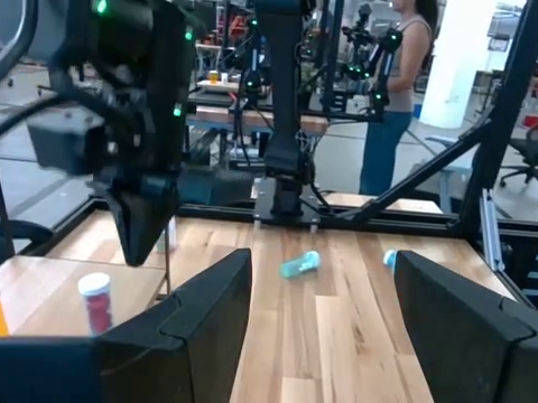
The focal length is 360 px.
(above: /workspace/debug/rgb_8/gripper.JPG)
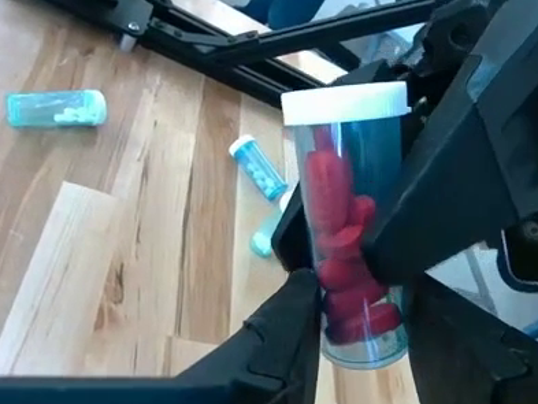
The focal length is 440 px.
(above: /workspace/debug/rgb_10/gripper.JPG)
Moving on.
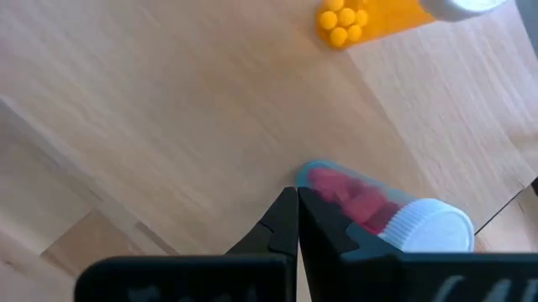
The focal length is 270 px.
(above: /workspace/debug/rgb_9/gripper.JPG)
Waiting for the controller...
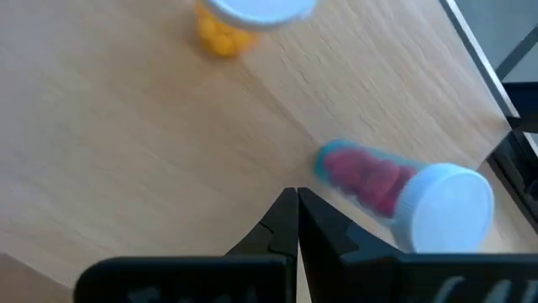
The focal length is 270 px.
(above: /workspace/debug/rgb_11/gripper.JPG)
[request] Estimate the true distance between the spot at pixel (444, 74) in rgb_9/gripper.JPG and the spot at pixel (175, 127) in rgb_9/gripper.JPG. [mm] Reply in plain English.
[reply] My estimate is 128 mm.
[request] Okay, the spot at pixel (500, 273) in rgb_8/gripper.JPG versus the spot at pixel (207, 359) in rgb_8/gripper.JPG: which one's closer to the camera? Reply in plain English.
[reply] Looks like the spot at pixel (207, 359) in rgb_8/gripper.JPG.
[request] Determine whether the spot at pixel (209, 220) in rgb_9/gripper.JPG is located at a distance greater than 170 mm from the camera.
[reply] nope
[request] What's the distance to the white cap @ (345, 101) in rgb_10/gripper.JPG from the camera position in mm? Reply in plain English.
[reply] I'd say 92 mm.
